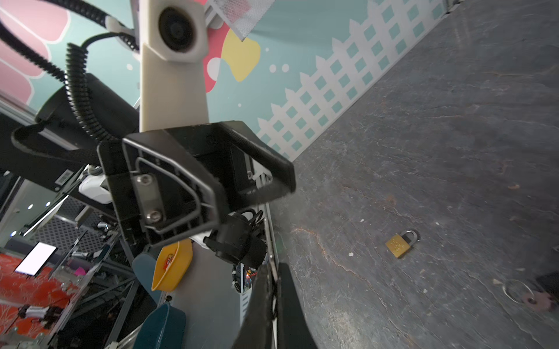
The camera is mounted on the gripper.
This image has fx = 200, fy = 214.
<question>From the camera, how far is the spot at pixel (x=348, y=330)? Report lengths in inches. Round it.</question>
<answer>11</answer>
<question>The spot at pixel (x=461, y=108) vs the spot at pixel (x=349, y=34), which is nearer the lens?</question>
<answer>spot at pixel (x=461, y=108)</answer>
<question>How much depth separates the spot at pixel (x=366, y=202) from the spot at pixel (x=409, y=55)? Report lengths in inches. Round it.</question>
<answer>6</answer>
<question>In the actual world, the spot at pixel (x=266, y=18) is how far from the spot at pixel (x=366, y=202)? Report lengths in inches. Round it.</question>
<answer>19</answer>
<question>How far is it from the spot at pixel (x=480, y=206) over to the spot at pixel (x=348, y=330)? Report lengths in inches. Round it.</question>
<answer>9</answer>
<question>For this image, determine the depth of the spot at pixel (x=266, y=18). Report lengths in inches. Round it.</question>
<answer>20</answer>
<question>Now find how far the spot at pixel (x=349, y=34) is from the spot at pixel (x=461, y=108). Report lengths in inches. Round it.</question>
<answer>14</answer>
